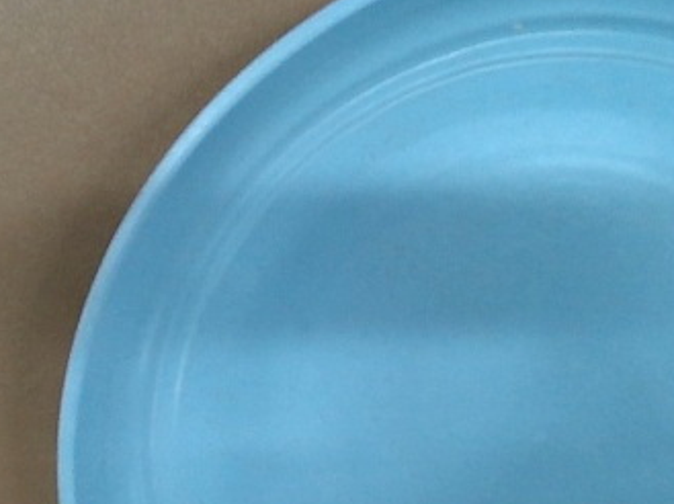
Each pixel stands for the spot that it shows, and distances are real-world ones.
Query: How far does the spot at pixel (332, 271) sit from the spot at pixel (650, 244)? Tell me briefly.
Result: I get 6.5 cm.
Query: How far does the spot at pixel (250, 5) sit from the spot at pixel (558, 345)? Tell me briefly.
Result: I get 9.2 cm.
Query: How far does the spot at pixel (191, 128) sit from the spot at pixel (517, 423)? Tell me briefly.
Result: I get 9.3 cm.
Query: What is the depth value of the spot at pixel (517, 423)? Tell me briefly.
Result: Looks like 17.2 cm.
